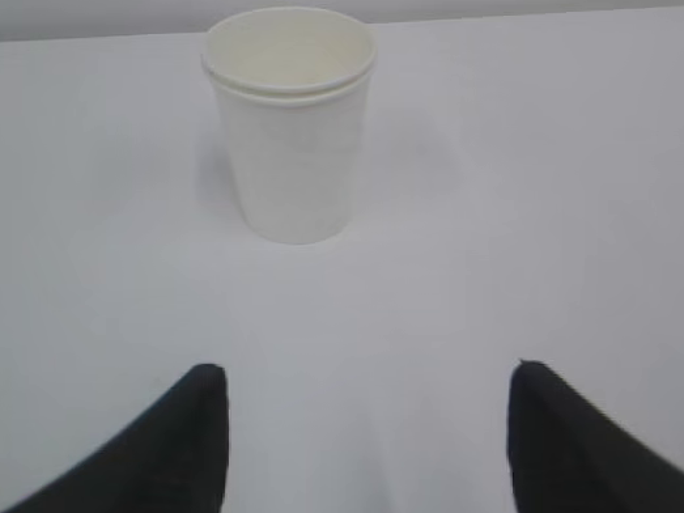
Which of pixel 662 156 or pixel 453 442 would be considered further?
pixel 662 156

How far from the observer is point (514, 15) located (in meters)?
0.532

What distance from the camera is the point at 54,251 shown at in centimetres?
30.1

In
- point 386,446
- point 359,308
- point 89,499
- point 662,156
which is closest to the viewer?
point 89,499

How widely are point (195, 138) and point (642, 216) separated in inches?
9.63

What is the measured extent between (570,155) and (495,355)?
0.157 metres

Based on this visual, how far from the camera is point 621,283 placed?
0.938 ft

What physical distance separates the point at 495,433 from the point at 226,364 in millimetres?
104

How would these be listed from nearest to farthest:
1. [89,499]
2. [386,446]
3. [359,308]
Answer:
[89,499] < [386,446] < [359,308]

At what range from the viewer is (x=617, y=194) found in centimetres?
33.3

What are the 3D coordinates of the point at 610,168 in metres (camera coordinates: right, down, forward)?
(0.147, -0.049, 0.351)

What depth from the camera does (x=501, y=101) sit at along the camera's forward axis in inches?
15.91

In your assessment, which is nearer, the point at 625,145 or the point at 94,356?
the point at 94,356

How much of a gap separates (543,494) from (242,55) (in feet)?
0.738

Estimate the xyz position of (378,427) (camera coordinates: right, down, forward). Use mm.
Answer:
(13, 61, 233)

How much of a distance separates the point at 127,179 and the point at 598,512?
12.04 inches

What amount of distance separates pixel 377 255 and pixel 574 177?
0.413ft

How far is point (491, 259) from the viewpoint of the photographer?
297 mm

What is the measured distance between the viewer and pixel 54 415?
237 millimetres

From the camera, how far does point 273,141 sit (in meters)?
0.260

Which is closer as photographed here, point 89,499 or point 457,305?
point 89,499

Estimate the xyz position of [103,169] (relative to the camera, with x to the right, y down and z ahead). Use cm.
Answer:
(-12.7, -4.7, 34.8)

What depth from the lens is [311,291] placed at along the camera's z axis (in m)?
0.283
